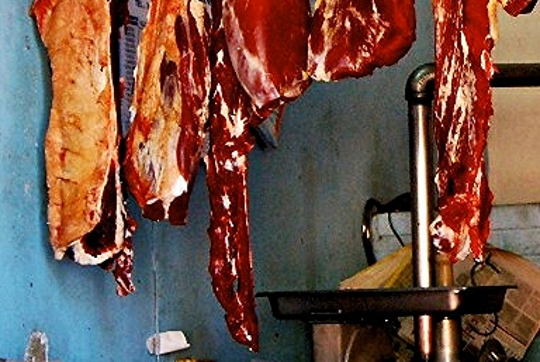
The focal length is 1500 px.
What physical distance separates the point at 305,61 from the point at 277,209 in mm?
1341

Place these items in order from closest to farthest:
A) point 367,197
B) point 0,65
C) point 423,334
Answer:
point 0,65 < point 423,334 < point 367,197

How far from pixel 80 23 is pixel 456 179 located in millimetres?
1127

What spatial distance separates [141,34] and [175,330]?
3.46 feet

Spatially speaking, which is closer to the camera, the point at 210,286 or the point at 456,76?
the point at 456,76

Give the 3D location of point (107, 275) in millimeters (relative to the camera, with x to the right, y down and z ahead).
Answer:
(-487, 283, 4552)

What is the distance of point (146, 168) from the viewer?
13.9 feet

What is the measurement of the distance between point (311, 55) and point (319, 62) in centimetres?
4

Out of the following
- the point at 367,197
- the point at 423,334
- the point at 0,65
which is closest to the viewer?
the point at 0,65

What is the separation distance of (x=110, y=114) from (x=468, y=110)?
99 cm

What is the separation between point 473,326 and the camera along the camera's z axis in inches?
223

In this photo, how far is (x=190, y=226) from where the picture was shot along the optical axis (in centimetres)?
506

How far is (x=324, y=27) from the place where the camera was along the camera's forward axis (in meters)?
4.27

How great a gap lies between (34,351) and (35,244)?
0.29 m

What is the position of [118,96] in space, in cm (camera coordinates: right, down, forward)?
(-44, -24, 437)

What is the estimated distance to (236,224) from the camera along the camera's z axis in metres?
4.37

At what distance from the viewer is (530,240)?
585 cm

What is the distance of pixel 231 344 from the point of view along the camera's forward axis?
17.5ft

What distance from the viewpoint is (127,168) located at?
4.24 m

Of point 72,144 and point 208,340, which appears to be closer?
point 72,144

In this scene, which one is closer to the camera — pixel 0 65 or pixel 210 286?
pixel 0 65

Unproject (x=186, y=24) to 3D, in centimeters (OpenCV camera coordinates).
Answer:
(-24, -44, 427)

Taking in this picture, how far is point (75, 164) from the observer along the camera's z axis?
13.8 feet
